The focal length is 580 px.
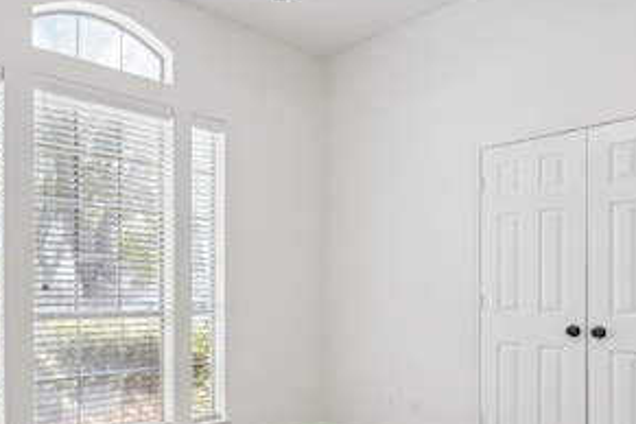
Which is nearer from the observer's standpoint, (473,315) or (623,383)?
(623,383)

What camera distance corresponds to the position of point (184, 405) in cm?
379

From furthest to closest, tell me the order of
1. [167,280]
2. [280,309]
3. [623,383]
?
[280,309]
[167,280]
[623,383]

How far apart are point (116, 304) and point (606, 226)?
292cm

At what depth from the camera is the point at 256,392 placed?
14.1ft

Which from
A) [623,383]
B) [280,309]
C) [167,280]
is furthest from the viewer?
[280,309]

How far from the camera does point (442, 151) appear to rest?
14.1 ft

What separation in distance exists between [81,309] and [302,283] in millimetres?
1900

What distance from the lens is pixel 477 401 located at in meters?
3.83

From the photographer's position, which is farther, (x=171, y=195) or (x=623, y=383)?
(x=171, y=195)

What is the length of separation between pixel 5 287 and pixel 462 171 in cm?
297

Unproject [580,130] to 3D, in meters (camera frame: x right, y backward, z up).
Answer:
(1.48, -3.63, 0.43)

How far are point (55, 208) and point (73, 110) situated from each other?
2.03 feet

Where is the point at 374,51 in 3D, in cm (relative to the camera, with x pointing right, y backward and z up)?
(41, -485, 119)

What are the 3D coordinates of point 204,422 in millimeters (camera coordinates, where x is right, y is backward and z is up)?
(-812, -3894, -1497)

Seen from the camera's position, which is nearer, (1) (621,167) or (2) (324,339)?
(1) (621,167)

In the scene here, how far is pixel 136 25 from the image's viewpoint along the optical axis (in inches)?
156

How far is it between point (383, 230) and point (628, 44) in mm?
1875

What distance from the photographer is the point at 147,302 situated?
3.75 metres

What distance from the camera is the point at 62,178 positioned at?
135 inches

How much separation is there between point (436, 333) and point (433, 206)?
2.93ft

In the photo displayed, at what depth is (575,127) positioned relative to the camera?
11.9 ft

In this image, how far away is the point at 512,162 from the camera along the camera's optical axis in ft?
12.8
